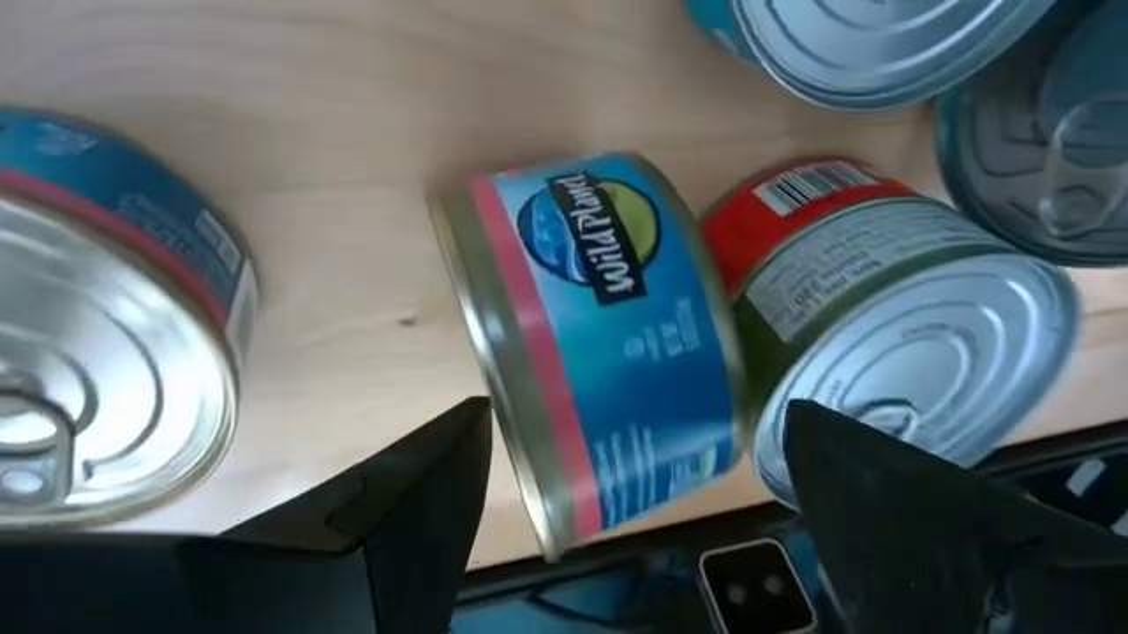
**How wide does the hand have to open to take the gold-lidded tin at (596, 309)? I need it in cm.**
4.4 cm

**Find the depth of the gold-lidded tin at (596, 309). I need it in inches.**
3.8 in

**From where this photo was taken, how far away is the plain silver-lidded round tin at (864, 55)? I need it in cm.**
12.2 cm

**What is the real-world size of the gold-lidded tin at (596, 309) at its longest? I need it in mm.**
68 mm

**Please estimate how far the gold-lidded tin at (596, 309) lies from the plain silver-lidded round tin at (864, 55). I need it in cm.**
8.5 cm

